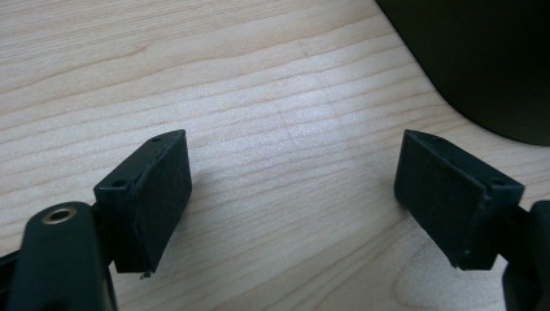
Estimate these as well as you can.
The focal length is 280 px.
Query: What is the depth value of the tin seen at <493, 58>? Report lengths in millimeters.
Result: It's about 93 millimeters away.
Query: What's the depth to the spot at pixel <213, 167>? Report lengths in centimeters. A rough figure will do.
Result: 10 centimeters.
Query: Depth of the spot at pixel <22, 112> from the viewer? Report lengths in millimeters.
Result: It's roughly 114 millimeters from the lens.
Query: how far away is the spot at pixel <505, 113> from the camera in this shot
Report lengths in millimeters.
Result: Somewhere near 101 millimeters.
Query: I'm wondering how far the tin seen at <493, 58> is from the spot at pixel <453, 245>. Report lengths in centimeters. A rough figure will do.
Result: 7 centimeters or so.
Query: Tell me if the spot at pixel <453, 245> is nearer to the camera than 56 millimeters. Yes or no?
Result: No.
